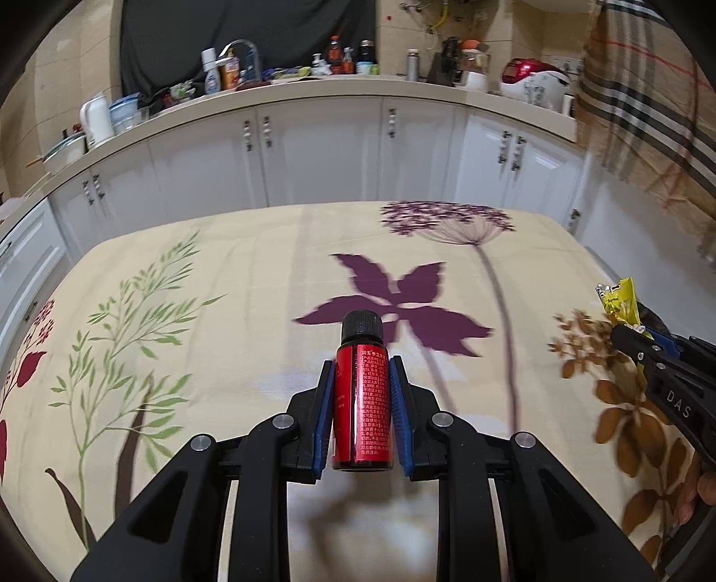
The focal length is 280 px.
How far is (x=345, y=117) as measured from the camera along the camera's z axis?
0.794 m

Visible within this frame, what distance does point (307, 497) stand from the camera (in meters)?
0.106

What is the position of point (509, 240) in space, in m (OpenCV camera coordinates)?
(0.163, -0.066, 0.267)

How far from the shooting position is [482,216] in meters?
0.302

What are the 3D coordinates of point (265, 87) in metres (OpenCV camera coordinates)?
(-0.310, -0.682, 0.640)

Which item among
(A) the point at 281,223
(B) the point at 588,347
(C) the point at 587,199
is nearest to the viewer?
(B) the point at 588,347

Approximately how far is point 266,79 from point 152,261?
1308 millimetres

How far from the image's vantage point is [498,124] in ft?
2.266

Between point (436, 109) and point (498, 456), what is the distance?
1092 mm

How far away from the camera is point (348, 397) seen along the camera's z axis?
0.099m

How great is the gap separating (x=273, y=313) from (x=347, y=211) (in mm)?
162

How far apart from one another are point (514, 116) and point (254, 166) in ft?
2.892

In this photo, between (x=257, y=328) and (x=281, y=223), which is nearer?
(x=257, y=328)

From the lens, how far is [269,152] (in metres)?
0.825

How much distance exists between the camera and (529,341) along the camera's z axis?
173mm

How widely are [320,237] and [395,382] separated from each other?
7.71 inches

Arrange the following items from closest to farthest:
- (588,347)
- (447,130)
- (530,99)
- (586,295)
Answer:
(588,347) < (586,295) < (530,99) < (447,130)

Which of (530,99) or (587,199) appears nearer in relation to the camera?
(587,199)

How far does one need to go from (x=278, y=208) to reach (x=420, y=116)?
82.9 centimetres

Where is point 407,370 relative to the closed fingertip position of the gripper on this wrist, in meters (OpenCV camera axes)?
(0.027, 0.007, 0.029)

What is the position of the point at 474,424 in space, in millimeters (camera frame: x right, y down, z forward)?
(62, 69, 132)

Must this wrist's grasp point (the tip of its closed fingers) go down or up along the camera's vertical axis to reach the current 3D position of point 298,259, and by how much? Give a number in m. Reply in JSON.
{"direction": "up", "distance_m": 0.071}

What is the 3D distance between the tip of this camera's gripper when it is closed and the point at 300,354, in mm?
53

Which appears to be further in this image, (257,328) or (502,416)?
(257,328)

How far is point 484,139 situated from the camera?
78.9cm

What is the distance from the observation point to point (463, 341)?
174 mm

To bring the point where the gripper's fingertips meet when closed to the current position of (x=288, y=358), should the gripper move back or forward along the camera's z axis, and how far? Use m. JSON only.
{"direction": "forward", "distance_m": 0.034}
